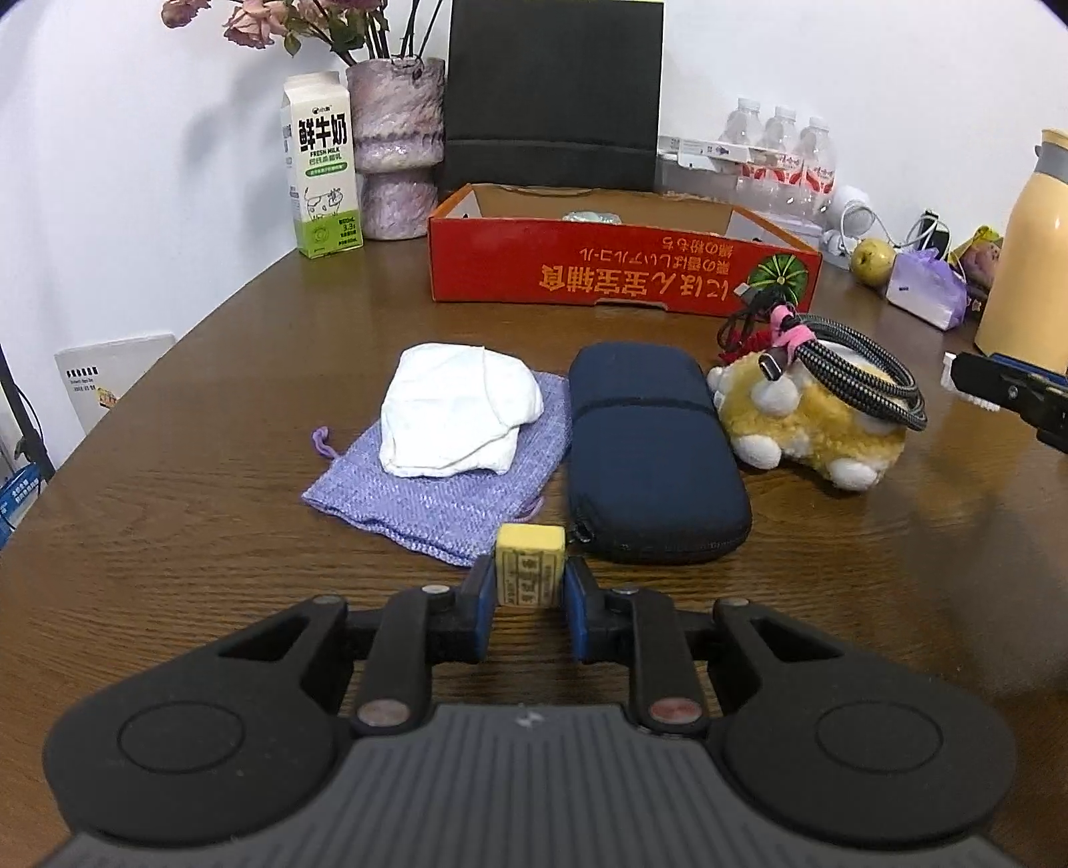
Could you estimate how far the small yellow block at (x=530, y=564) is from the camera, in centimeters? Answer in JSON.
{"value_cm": 14.4}
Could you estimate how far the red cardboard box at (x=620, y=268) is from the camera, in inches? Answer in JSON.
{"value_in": 14.4}
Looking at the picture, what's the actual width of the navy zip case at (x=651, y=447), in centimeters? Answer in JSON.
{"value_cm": 6.9}
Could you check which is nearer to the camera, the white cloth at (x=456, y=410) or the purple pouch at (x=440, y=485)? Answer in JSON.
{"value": "purple pouch"}
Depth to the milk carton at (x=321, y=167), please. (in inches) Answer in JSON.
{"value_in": 18.6}
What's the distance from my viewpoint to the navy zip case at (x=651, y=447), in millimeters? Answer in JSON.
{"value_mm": 194}
